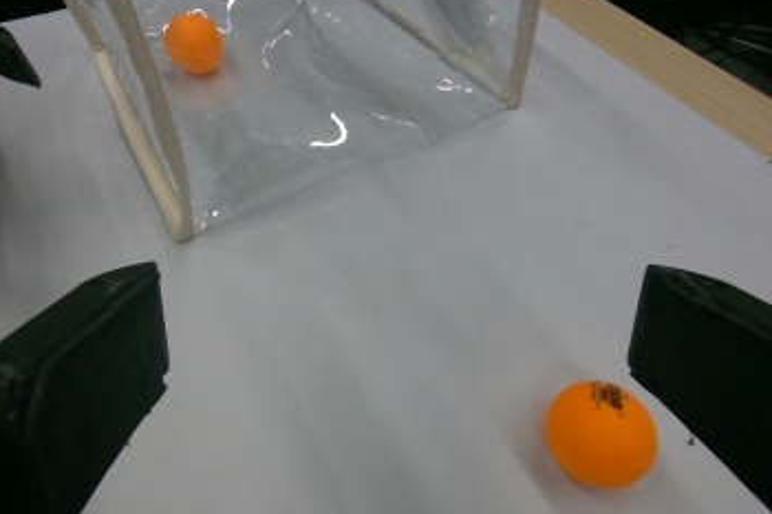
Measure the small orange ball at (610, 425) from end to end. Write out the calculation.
True size ≈ 3.9 cm
Edges: (564, 472), (636, 400)
Apparent size = √((636 − 564)² + (472 − 400)²) = 102 px
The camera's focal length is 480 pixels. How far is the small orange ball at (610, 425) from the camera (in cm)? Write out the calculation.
Depth = focal length × true size / apparent size = 480 × 3.9 / 102 = 18.4 cm
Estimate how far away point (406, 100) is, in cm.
33.4
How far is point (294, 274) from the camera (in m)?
0.25
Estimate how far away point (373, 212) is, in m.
0.28
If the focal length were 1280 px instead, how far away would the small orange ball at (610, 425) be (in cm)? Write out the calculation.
Depth = focal length × true size / apparent size = 1280 × 3.9 / 102 = 48.9 cm
